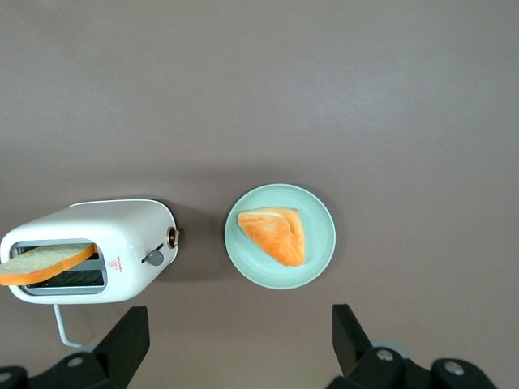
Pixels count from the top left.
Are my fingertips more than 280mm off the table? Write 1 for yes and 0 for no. 1
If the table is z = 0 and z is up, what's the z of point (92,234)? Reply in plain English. Measured up from the table, point (92,234) is at 162mm.
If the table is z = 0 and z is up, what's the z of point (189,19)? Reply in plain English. Relative to the table, the height of point (189,19) is 0mm.
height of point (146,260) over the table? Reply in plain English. Point (146,260) is 141mm above the table.
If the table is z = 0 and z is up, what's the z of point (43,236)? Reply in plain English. Point (43,236) is 164mm above the table.
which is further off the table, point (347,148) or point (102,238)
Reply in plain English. The one that's higher is point (102,238).
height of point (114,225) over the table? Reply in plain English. Point (114,225) is 149mm above the table.
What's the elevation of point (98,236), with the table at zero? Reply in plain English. Measured up from the table, point (98,236) is at 162mm.
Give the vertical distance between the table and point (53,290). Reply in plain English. Measured up from the table, point (53,290) is at 158mm.
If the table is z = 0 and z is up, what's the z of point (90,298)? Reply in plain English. Measured up from the table, point (90,298) is at 162mm.
